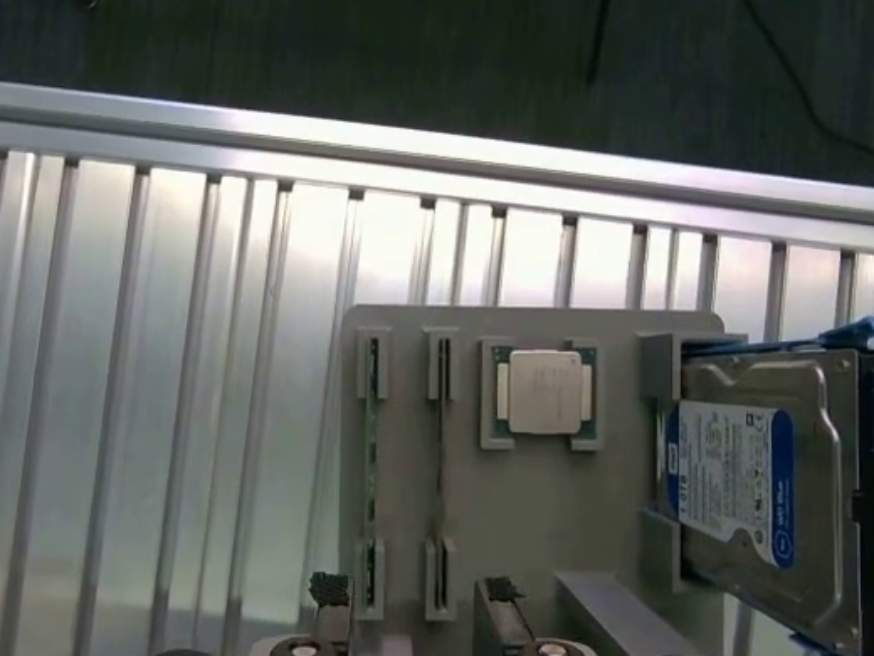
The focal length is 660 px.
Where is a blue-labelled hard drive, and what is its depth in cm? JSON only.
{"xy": [745, 493], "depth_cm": 26.8}
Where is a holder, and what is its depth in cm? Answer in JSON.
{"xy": [518, 510], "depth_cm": 35.3}
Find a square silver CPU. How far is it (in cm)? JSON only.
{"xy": [543, 392], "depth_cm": 34.3}
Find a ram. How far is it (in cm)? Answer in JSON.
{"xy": [370, 476], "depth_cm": 34.0}
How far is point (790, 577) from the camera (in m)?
0.24
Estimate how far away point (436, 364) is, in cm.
33.8
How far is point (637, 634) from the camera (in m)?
0.27
